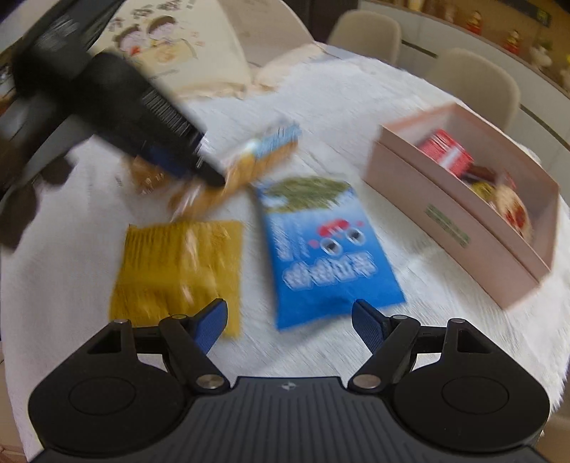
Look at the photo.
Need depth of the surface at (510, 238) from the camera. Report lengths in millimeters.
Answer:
Maybe 155 millimeters.
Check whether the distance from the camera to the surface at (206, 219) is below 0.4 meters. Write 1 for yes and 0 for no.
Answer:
1
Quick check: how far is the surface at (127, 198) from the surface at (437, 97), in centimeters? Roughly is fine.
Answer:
It's about 59 centimeters.
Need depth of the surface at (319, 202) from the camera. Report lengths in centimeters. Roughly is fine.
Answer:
I'd say 22 centimeters.
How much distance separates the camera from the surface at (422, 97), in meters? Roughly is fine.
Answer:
About 0.42 meters from the camera.
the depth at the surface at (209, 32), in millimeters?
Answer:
It's roughly 333 millimeters from the lens.
